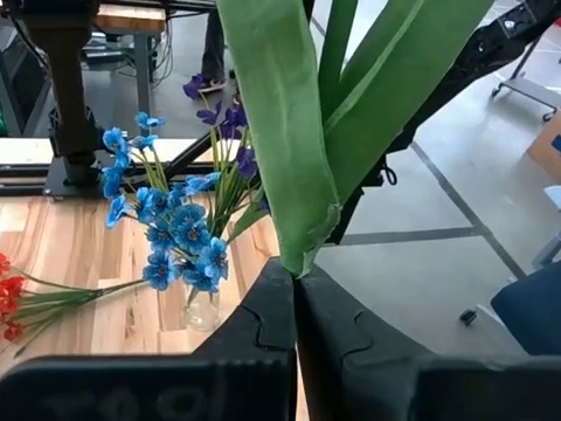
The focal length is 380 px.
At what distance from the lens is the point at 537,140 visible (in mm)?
2986

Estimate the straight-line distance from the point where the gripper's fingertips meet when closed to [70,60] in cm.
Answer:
51.5

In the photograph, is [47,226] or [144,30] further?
[144,30]

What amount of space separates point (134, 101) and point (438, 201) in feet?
6.60

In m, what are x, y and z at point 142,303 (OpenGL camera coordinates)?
(-0.213, -0.143, -0.569)

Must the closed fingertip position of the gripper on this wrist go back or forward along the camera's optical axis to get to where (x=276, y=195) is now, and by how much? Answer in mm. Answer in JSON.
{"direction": "back", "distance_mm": 24}

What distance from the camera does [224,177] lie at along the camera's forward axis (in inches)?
17.05

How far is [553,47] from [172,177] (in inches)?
206.27

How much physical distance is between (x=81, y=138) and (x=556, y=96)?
4301mm

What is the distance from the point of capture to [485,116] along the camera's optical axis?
134.19 inches

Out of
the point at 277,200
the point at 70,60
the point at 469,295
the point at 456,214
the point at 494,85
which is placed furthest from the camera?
the point at 494,85

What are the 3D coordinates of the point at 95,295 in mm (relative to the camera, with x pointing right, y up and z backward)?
(-282, -129, -557)

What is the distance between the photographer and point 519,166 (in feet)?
9.39

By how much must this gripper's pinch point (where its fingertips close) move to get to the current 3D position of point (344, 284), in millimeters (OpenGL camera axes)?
(284, -320, -1635)

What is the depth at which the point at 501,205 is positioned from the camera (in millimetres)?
2458

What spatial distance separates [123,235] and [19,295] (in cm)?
18.6

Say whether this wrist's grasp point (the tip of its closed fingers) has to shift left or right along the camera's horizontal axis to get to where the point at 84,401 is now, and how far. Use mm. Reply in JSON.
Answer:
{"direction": "left", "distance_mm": 23}

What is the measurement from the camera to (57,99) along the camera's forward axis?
0.54 metres

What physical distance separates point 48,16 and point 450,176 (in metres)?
2.59

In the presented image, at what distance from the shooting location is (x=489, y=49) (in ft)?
1.89

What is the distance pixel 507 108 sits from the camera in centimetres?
361.5

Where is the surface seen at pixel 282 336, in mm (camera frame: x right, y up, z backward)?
(0, -21, -64)

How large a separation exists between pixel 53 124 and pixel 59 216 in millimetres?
167

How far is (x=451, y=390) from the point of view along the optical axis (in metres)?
0.04

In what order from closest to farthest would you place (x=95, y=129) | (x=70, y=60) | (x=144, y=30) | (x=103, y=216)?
(x=70, y=60)
(x=95, y=129)
(x=103, y=216)
(x=144, y=30)

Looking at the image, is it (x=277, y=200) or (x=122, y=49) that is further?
(x=122, y=49)

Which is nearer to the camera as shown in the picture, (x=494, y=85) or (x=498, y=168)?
(x=498, y=168)
